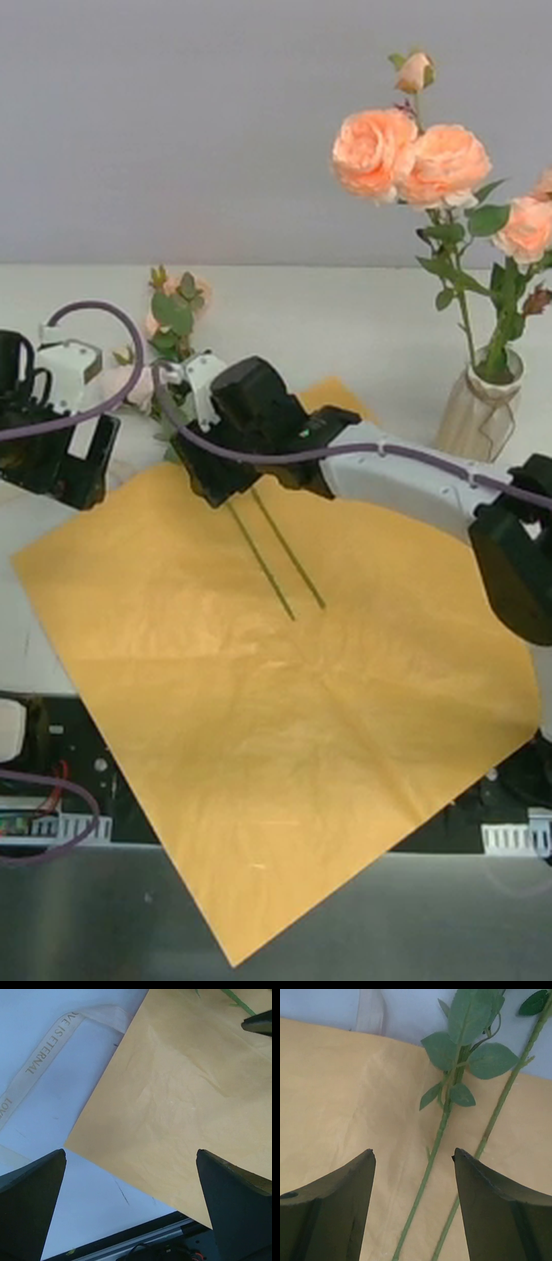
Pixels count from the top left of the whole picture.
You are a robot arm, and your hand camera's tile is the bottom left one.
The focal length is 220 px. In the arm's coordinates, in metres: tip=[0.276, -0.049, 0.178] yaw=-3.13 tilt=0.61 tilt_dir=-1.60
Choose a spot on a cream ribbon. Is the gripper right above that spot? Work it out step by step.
Cream ribbon: pixel (35, 1065)
Where the gripper would land: (129, 1110)
Error right in the image ≈ -0.119 m
Error up in the image ≈ 0.058 m
Image right, in the arm's axes = (cos(yaw), sin(yaw)) = (cos(-3.13), sin(-3.13)) = (-1.000, -0.012)
Image up, in the arm's axes = (-sin(yaw), cos(yaw)) = (0.012, -1.000)
Move = error right * image right + error up * image up = -0.119 * (-1.000, -0.012) + 0.058 * (0.012, -1.000) = (0.120, -0.057) m
New position = tip + move = (0.276, -0.049) + (0.120, -0.057) = (0.396, -0.106) m
Length of the move = sqrt(0.120^2 + (-0.057)^2) = 0.133 m
Lined up (within 0.02 m)? 0.133 >= 0.02, so no
